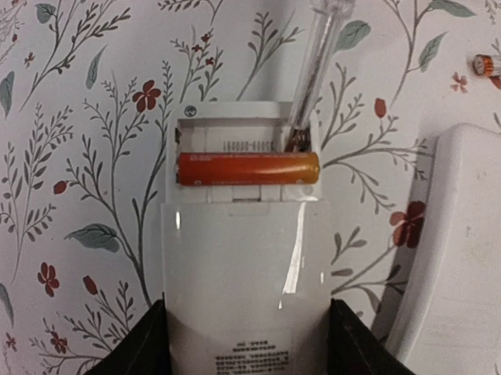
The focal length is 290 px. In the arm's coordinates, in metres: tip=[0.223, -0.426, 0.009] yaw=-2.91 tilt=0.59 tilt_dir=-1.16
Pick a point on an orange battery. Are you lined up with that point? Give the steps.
Orange battery: at (198, 168)
Where the gripper would land: (249, 314)
Gap right in the image ≈ -0.014 m
Gap up in the image ≈ 0.051 m
Image right, in the arm's axes = (cos(yaw), sin(yaw)) = (cos(-2.91), sin(-2.91)) = (-0.973, -0.230)
Image up, in the arm's axes = (-sin(yaw), cos(yaw)) = (0.230, -0.973)
Move = gap right · image right + gap up · image up = -0.014 · (-0.973, -0.230) + 0.051 · (0.230, -0.973) = (0.025, -0.046) m
Target = tip + move = (0.223, -0.426) + (0.025, -0.046) = (0.248, -0.472) m
Distance to move = √(0.025² + (-0.046)²) = 0.052 m
Lined up (within 0.02 m)? 0.052 ≥ 0.02, so no
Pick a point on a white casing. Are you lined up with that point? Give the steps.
White casing: at (247, 250)
Where the gripper would land: (249, 314)
Gap right in the image ≈ 0.002 m
Gap up in the image ≈ 0.025 m
Image right, in the arm's axes = (cos(yaw), sin(yaw)) = (cos(-2.91), sin(-2.91)) = (-0.973, -0.230)
Image up, in the arm's axes = (-sin(yaw), cos(yaw)) = (0.230, -0.973)
Move = gap right · image right + gap up · image up = 0.002 · (-0.973, -0.230) + 0.025 · (0.230, -0.973) = (0.004, -0.025) m
Target = tip + move = (0.223, -0.426) + (0.004, -0.025) = (0.227, -0.451) m
Distance to move = √(0.004² + (-0.025)²) = 0.025 m
Lined up (within 0.02 m)? 0.025 ≥ 0.02, so no
